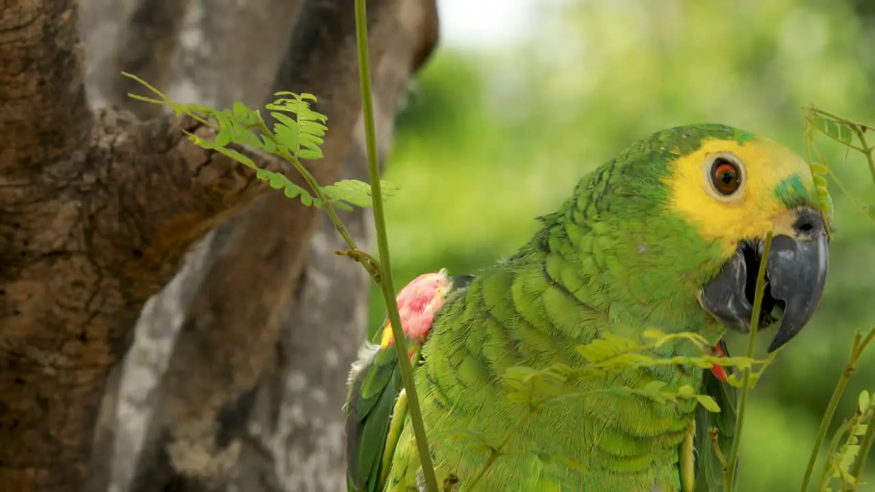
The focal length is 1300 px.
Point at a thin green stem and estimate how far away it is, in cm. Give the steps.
Location: (831, 413)
Edge pixels: (802, 491), (859, 335)
Size in the image = √((859 − 802)² + (491 − 335)²) = 166 px
Actual size ≈ 4.8 cm
Depth = focal length × actual size / size in the image = 1300 × 4.8 / 166 = 37.6 cm
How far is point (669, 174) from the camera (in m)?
0.51
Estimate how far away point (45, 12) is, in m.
0.47
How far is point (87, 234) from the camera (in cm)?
51.1
